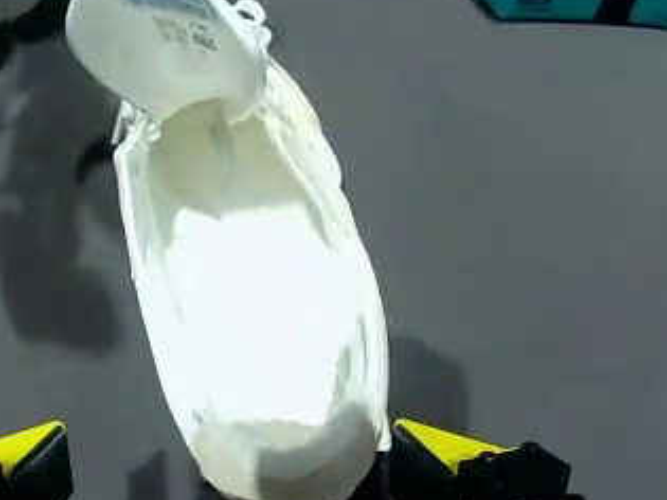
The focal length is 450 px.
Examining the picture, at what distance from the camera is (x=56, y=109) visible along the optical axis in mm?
298

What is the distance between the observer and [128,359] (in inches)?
8.67

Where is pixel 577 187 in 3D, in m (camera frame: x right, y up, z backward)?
(0.171, 0.043, -0.277)

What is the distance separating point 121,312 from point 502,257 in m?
0.223

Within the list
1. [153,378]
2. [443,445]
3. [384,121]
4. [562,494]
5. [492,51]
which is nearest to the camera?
[562,494]

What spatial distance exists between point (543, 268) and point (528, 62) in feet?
0.603

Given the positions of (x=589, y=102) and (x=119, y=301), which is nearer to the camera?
(x=119, y=301)

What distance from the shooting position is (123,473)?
0.636 feet

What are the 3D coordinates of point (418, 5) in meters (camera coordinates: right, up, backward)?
(0.085, 0.214, -0.353)

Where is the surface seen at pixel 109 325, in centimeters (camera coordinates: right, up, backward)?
(-12.5, -4.2, -22.7)

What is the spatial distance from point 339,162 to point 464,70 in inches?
5.34

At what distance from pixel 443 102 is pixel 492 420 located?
20.8cm

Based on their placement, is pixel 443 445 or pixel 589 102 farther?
pixel 589 102

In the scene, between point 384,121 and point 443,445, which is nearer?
point 443,445

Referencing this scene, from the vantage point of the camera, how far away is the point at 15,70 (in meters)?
0.323

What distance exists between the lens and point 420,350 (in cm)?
23.0

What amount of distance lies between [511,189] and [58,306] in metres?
0.291

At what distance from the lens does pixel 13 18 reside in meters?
0.368

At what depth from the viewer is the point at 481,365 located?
22.7 cm

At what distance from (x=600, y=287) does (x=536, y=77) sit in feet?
0.568

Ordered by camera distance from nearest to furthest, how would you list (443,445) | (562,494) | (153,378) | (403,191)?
(562,494), (443,445), (153,378), (403,191)

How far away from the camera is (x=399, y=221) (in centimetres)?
26.1

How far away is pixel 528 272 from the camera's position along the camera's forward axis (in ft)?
0.820
